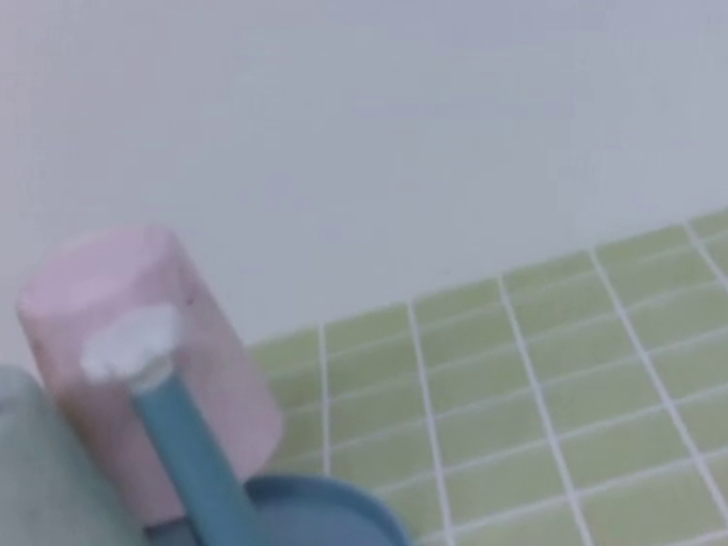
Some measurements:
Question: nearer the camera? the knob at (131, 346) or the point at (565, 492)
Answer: the knob at (131, 346)

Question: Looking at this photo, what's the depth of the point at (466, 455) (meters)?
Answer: 0.496 meters

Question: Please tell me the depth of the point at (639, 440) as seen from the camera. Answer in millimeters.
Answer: 470 millimeters

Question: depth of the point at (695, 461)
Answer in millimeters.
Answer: 450 millimeters

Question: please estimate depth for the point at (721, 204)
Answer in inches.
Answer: 23.6 inches

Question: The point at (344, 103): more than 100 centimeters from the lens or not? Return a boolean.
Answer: false

